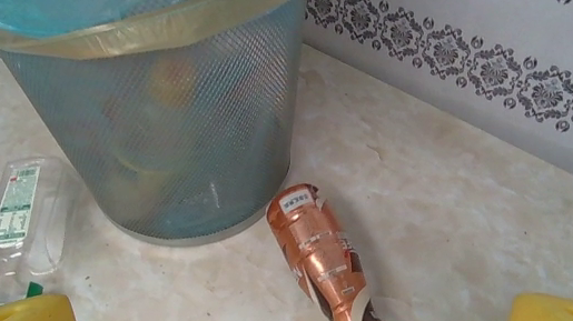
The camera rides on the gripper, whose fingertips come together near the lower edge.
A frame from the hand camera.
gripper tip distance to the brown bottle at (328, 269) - 267 mm
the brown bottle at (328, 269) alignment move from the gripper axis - right 32 mm; down 166 mm
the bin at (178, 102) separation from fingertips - 220 mm
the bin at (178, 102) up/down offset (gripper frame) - down 25 mm
